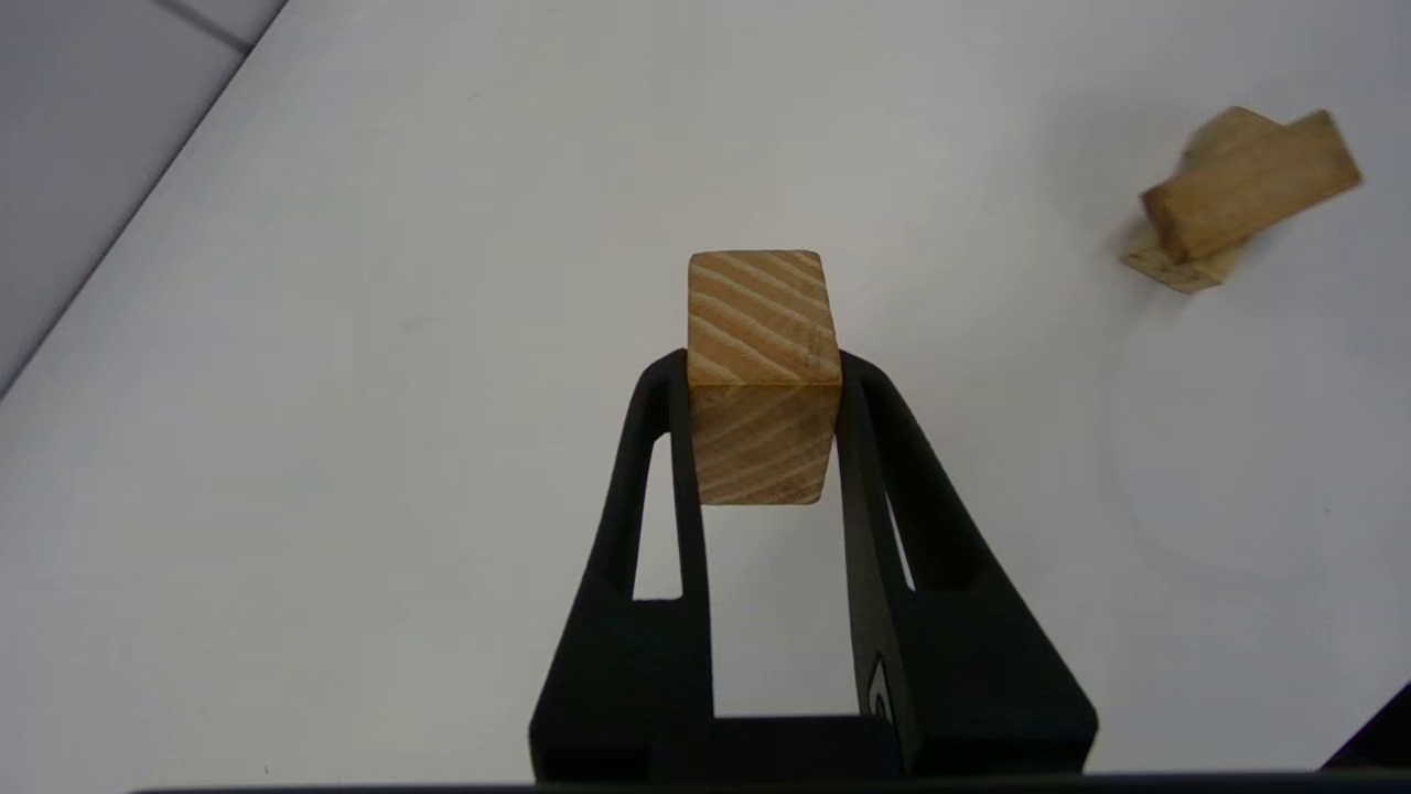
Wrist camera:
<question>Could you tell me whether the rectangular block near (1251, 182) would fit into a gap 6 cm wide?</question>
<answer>yes</answer>
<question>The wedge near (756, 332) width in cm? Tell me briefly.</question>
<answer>I'd say 2.5 cm.</answer>
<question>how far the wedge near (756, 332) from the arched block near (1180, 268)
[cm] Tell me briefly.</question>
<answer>Somewhere around 22.6 cm.</answer>
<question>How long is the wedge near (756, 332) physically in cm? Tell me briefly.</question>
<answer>It comes to about 4.8 cm.</answer>
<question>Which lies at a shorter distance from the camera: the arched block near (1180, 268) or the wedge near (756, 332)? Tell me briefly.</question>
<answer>Pretty sure it's the wedge.</answer>
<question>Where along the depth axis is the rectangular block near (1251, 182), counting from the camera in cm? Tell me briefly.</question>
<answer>It's 24.3 cm away.</answer>
